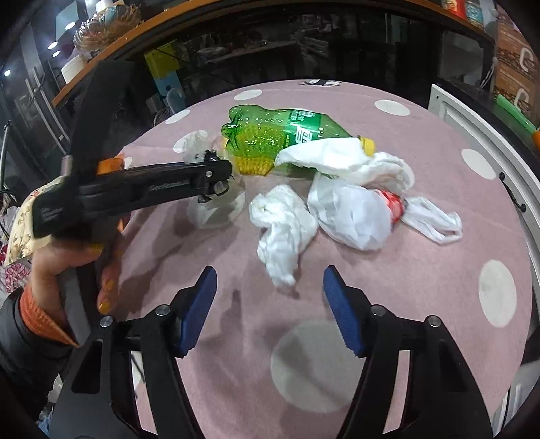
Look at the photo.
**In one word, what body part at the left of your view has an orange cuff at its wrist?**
Hand

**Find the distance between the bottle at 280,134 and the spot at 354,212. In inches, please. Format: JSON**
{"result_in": 4.0}

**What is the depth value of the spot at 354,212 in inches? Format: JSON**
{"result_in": 5.4}

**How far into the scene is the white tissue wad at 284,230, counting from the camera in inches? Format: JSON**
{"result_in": 5.2}

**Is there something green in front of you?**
Yes, there is.

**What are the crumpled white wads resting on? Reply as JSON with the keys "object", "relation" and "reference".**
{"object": "crumpled white wads", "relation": "on", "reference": "polka-dot table surface"}

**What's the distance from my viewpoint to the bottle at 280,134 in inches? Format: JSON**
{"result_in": 7.3}

